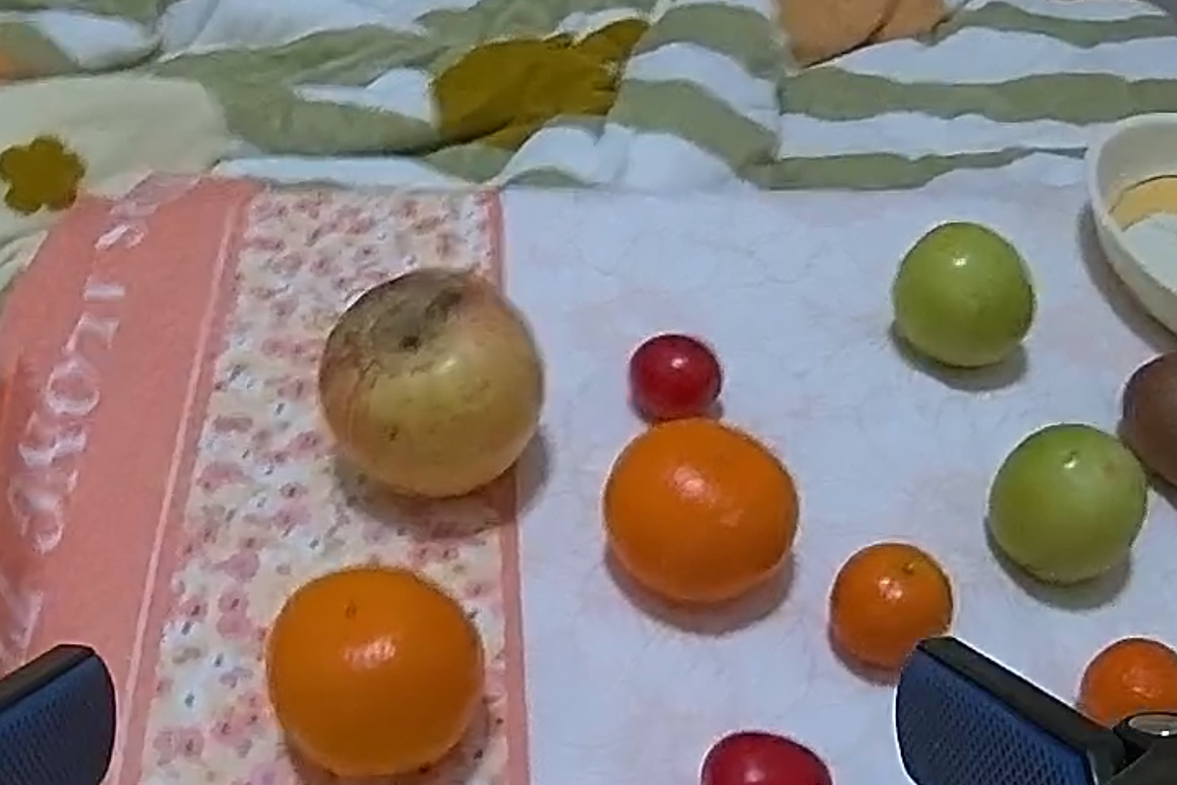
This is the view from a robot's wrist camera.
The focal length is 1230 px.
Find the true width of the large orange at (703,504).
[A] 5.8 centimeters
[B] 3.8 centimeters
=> A
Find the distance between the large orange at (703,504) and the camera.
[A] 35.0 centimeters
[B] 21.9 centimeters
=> A
